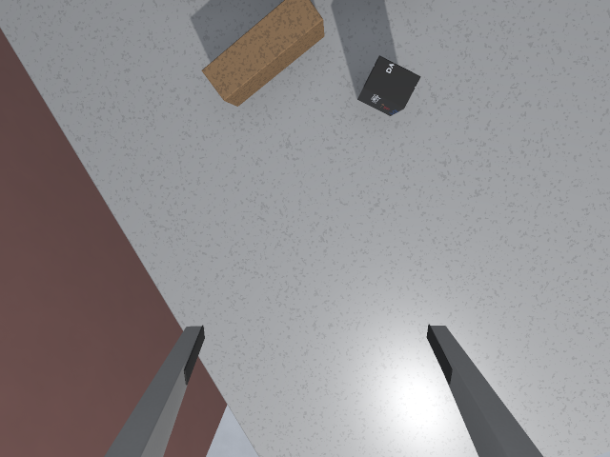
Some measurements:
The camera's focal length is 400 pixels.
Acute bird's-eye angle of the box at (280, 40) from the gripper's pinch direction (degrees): 36
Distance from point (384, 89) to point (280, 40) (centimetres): 9.8
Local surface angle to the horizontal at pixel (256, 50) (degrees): 0
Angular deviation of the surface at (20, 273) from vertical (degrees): 0
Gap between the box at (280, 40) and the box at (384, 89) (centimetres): 5.5
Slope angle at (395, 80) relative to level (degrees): 0
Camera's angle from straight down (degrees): 12
